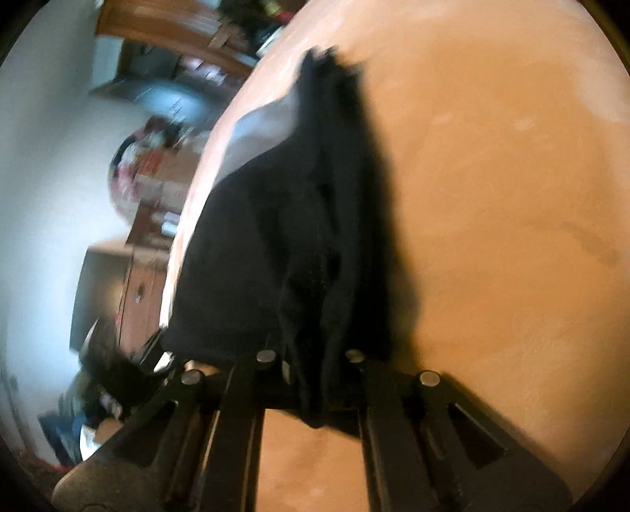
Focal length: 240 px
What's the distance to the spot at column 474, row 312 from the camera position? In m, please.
The camera is 0.062 m from the spot at column 474, row 312.
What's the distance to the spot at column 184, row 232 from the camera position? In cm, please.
It's about 73.8 cm away.
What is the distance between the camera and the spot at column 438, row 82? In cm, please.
The spot at column 438, row 82 sits about 9.1 cm away.
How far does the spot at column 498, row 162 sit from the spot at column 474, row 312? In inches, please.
About 2.1 in, straight-line.
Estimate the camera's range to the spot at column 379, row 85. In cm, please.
Its depth is about 13.2 cm.
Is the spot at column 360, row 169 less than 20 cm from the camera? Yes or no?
yes
